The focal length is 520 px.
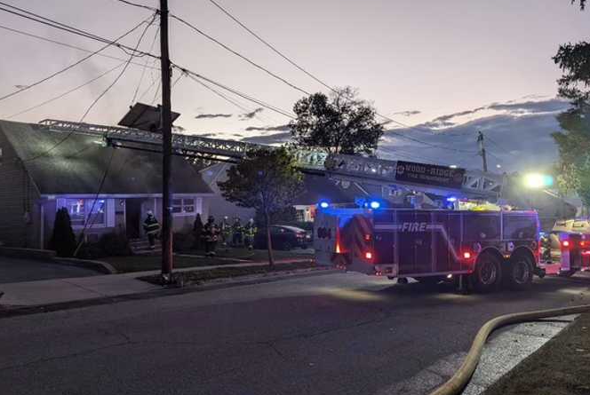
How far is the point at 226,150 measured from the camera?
28.1 metres

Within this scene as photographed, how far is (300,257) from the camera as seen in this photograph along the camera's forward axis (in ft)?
72.8

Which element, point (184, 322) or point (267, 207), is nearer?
point (184, 322)

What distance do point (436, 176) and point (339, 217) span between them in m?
14.9

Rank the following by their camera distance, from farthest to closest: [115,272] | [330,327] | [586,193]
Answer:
[586,193]
[115,272]
[330,327]

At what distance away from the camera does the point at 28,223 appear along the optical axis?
21.8 metres

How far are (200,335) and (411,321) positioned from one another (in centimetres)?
363

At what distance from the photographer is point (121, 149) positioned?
27360mm

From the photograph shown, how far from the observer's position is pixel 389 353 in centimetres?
699

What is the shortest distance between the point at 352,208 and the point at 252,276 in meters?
4.95

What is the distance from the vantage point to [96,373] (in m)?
6.04

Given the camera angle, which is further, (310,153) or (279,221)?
(279,221)

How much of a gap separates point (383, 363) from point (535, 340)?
2.72 m

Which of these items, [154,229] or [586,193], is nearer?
[154,229]

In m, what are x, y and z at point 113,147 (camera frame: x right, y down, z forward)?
(-9.22, -2.52, 26.55)

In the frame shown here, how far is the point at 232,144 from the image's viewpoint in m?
28.1

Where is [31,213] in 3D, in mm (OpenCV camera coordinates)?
(-10995, 667, 21792)

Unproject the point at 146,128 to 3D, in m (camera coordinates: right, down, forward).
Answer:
(-4.59, -2.14, 16.15)

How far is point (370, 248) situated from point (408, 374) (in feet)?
18.0

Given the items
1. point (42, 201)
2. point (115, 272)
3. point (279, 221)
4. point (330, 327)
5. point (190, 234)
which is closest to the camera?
point (330, 327)

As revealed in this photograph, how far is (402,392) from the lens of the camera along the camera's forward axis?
5.49m

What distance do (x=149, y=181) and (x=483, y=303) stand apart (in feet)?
63.0

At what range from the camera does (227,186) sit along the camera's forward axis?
17.7 meters
